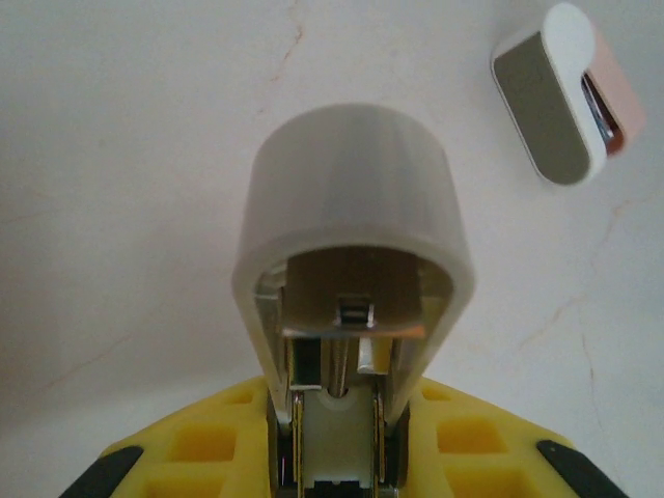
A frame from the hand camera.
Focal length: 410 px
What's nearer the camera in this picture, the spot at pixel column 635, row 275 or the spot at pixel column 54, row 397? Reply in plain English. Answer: That's the spot at pixel column 54, row 397.
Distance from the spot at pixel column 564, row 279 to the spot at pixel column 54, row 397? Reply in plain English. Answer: Roughly 19.6 cm.
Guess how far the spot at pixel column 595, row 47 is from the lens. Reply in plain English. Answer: About 15.3 cm from the camera.
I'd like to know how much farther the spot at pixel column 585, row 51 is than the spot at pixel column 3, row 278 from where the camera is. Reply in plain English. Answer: About 3.8 cm.
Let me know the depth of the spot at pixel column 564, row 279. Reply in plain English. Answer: 17.9 cm, roughly.
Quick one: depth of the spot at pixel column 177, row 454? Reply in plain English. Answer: Estimated at 6.2 cm.
